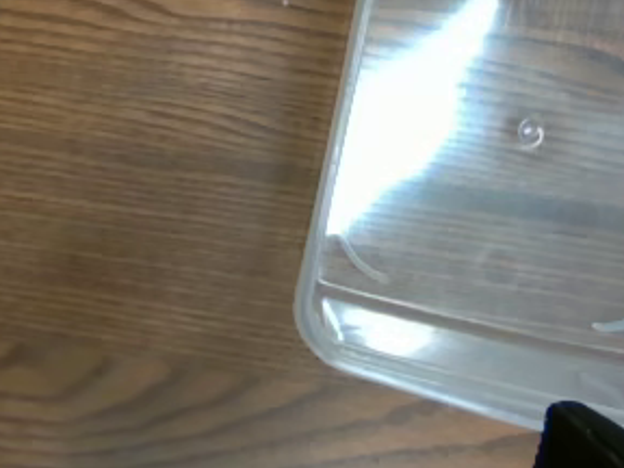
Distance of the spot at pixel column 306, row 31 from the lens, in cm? 29.8cm
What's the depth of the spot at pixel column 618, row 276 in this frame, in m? 0.316m
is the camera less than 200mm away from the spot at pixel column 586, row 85 no
